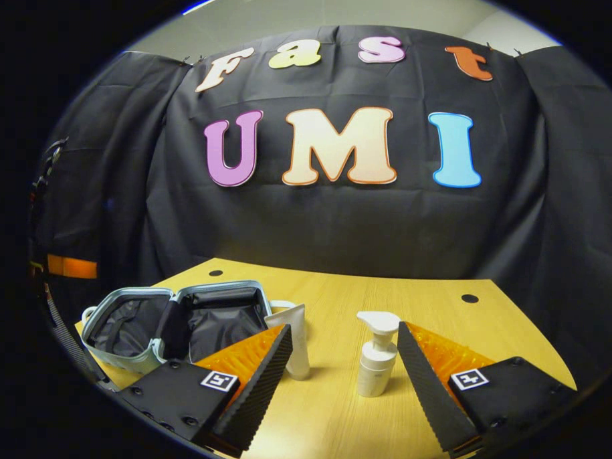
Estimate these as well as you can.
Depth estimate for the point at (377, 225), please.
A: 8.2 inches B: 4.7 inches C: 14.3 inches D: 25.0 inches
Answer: D
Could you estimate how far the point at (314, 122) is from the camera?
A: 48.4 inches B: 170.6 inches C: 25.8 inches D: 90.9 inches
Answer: C
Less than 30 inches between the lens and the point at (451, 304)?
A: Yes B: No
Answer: A
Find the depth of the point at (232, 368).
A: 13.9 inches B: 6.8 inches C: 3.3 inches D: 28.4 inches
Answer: C
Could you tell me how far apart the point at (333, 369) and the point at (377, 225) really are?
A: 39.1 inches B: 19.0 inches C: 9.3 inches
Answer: B
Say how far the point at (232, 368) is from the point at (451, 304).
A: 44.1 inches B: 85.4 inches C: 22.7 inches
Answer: C
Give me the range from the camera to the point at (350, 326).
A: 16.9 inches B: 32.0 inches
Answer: A
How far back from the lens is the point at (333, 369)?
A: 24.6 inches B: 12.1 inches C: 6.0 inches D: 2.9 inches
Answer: B
